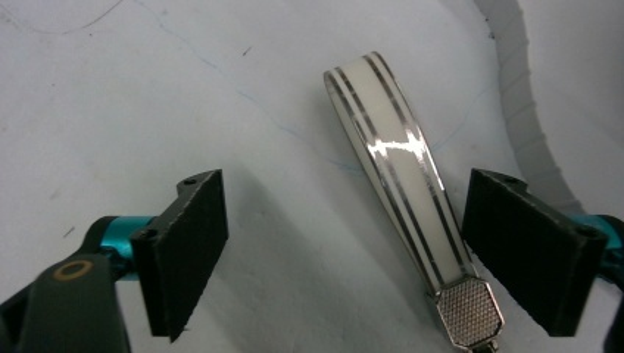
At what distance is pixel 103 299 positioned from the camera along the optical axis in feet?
0.158

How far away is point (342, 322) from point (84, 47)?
0.138 m

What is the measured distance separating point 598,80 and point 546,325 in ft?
0.253

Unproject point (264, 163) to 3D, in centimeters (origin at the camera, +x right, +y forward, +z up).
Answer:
(-1.6, 10.9, 0.4)

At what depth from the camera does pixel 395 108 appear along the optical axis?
90mm

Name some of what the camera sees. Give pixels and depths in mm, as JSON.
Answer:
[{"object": "cream handle", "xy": [398, 177], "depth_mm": 89}]

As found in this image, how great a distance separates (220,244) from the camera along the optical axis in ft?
0.288

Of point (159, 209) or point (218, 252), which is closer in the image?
point (218, 252)

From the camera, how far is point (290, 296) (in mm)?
100

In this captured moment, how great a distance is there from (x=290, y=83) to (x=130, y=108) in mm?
60

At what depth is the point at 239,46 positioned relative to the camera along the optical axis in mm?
119

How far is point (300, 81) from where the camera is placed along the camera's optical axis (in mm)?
115

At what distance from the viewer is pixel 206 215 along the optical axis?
80 millimetres

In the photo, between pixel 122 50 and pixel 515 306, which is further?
pixel 122 50

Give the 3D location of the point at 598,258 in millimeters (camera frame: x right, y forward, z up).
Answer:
(50, 55, -14)

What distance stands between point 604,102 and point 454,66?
44mm

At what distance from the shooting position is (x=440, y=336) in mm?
95
